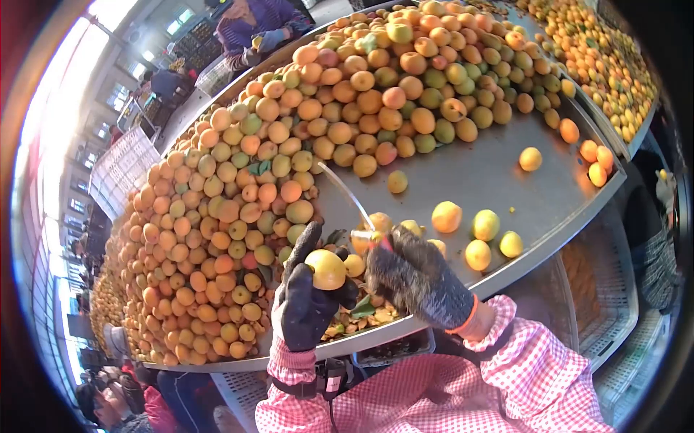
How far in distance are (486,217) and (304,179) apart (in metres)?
0.361

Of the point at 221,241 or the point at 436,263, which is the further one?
the point at 221,241

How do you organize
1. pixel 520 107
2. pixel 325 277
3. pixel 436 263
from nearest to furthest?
pixel 436 263, pixel 325 277, pixel 520 107

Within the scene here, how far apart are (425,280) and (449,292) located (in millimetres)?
28

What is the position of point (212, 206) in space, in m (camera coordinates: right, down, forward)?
(-0.317, -0.038, 0.427)

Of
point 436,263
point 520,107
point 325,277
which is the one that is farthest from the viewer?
point 520,107

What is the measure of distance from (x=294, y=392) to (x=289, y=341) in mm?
95

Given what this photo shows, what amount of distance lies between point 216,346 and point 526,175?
2.544 feet

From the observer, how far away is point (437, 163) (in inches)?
16.26

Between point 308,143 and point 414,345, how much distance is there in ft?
2.101

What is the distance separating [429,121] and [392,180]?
0.137 meters

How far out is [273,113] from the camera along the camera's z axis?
0.419m

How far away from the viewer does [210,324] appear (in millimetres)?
413

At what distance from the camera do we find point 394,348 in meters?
0.607

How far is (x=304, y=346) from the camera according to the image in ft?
0.759

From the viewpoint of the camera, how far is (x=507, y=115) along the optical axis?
1.122ft

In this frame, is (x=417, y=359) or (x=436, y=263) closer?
(x=436, y=263)

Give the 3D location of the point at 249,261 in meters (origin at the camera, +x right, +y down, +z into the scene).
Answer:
(-0.226, 0.082, 0.443)

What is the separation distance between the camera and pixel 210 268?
416mm

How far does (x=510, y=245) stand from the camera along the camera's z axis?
29.2 cm

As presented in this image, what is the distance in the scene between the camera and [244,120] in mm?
410

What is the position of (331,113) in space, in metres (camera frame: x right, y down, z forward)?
(-0.047, -0.239, 0.437)
